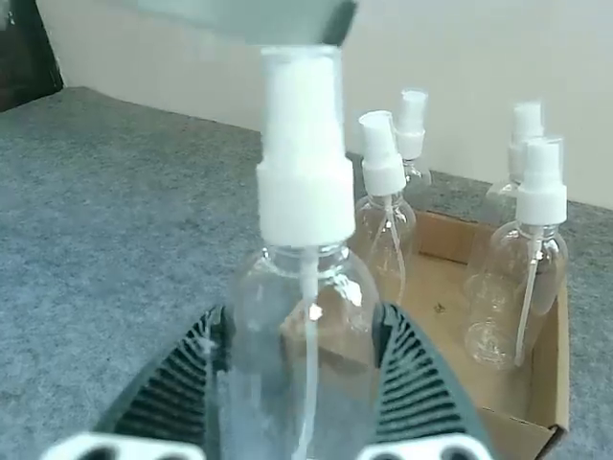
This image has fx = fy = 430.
If you measured straight from the spot at pixel (491, 15) to the spot at pixel (105, 383) with a ruler, what would you get? Answer in a sentence. A string stretched from the spot at pixel (491, 15) to the spot at pixel (105, 383) would measure 412 mm.
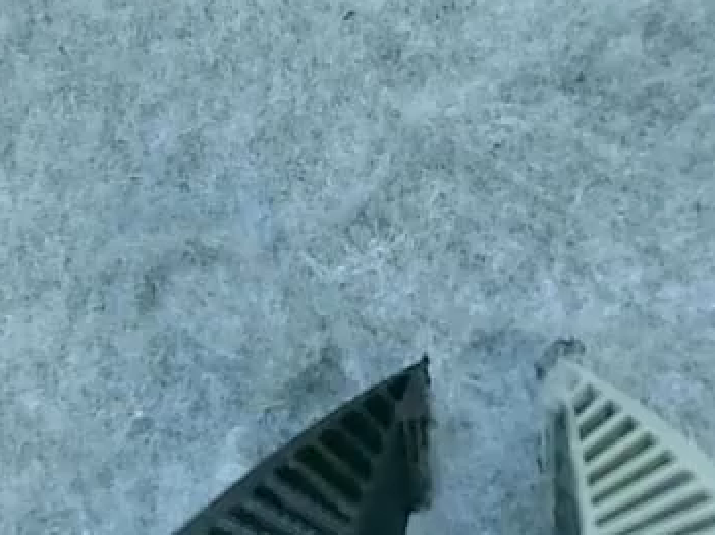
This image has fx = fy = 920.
If you measured straight from the spot at pixel (131, 119) to the spot at pixel (314, 320) with a ruler, what would you get? Answer in a sentence. A string stretched from the spot at pixel (131, 119) to the spot at pixel (314, 320) would measure 50 mm.
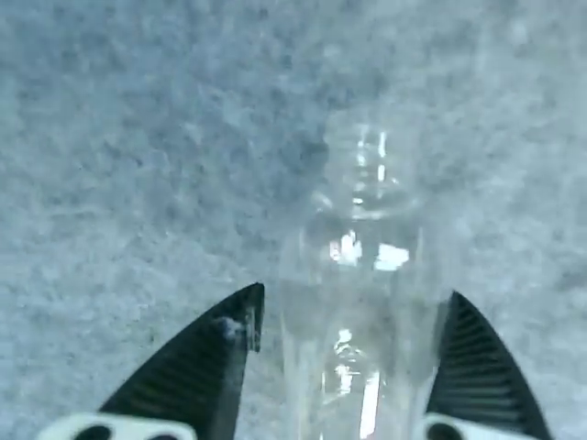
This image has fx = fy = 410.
If you measured straight from the spot at pixel (260, 38) to the spot at pixel (249, 58) with a ruler, what would you get? Answer in a sentence. A string stretched from the spot at pixel (260, 38) to the spot at pixel (249, 58) would measure 5 mm.
